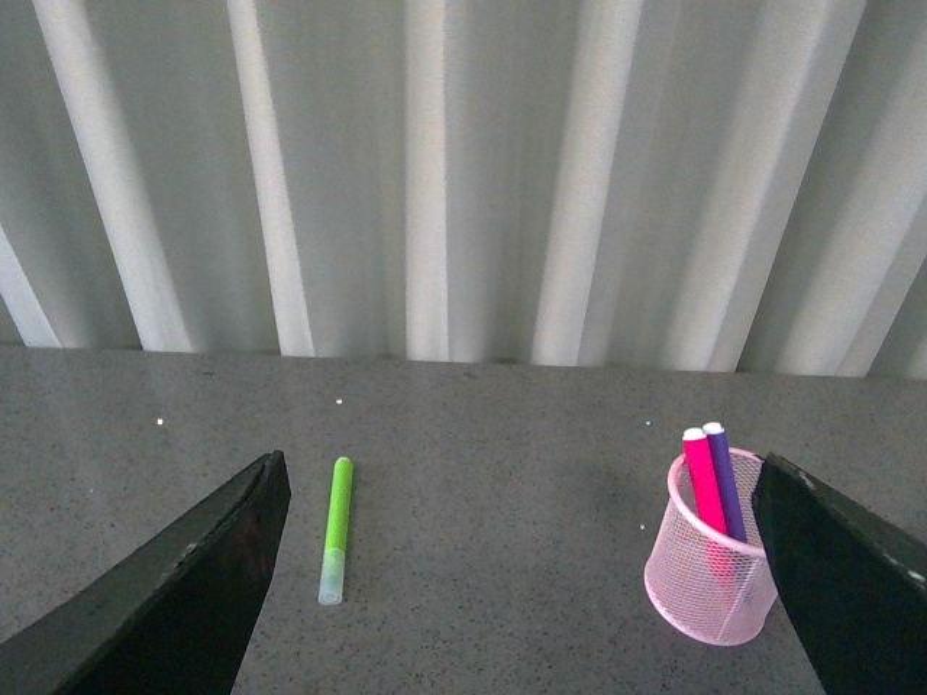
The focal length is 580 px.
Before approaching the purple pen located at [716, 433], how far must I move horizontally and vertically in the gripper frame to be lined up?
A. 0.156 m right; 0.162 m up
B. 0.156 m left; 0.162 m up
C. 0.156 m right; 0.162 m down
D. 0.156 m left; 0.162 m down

C

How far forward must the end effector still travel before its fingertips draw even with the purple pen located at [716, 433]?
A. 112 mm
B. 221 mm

B

